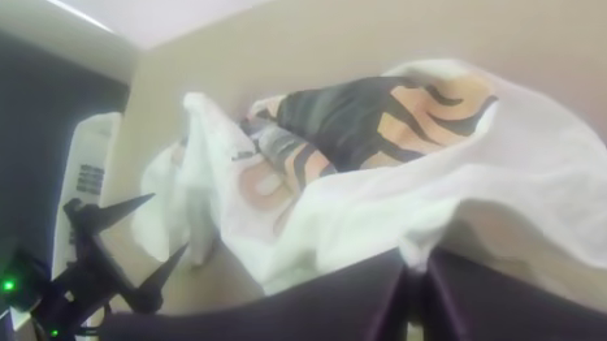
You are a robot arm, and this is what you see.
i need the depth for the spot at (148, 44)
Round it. 118 cm
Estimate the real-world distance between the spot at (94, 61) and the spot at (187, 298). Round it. 134 cm
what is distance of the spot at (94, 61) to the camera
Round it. 157 cm
